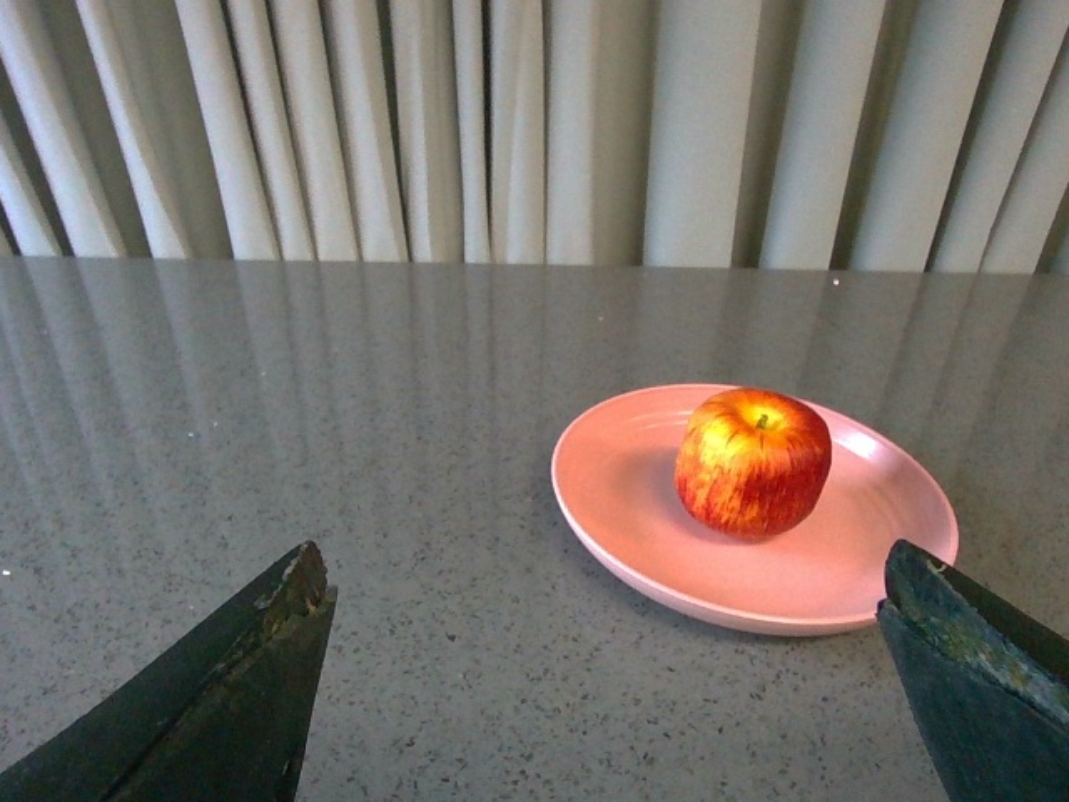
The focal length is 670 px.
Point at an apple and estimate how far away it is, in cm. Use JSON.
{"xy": [755, 451], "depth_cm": 29.3}
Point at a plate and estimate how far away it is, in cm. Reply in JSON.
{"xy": [810, 580], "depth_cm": 30.9}
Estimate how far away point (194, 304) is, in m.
0.617
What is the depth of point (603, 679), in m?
0.263
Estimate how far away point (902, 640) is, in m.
0.093
